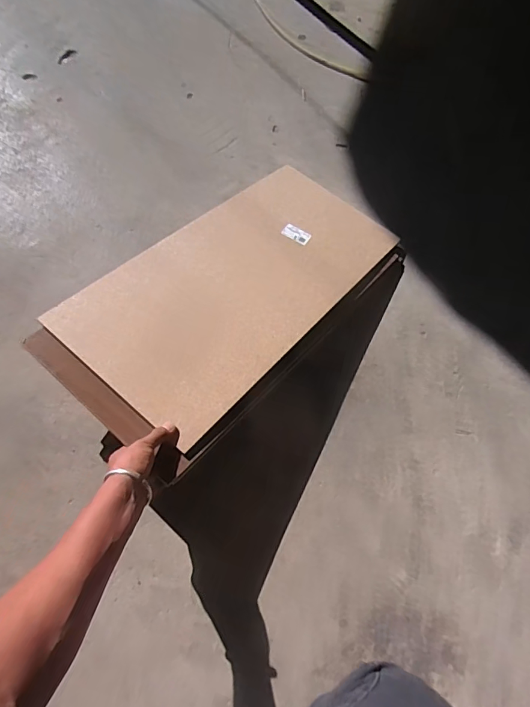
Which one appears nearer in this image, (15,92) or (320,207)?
(320,207)

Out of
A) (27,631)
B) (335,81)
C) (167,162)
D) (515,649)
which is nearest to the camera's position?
(27,631)

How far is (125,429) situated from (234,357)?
0.711 ft

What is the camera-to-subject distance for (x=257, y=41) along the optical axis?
1.270 meters

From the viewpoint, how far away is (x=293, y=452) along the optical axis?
0.762 meters

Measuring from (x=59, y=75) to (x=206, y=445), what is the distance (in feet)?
3.712

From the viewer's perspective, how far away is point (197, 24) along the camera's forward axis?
1.285m

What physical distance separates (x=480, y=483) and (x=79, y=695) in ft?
2.384

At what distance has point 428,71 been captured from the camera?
3.864ft

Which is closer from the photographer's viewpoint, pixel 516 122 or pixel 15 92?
pixel 516 122

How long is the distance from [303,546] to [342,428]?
0.727ft

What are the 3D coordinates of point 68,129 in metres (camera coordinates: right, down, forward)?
(-0.504, -0.573, 1.090)

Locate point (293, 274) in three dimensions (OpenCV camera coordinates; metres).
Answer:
(0.058, -0.160, 0.862)

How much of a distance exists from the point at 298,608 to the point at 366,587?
11.8 cm

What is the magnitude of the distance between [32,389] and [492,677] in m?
0.914

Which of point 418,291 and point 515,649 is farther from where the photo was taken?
point 418,291

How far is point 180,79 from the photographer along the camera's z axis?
1.194m

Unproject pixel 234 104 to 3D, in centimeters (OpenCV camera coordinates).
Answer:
(-8.3, -67.9, 116.2)

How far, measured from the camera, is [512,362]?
89.2cm

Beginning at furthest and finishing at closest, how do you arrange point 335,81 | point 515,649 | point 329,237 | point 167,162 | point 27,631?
point 335,81
point 167,162
point 329,237
point 515,649
point 27,631

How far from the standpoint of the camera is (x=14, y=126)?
3.619 ft

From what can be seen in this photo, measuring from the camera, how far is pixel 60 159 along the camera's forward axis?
1.056 metres

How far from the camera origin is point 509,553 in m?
0.740
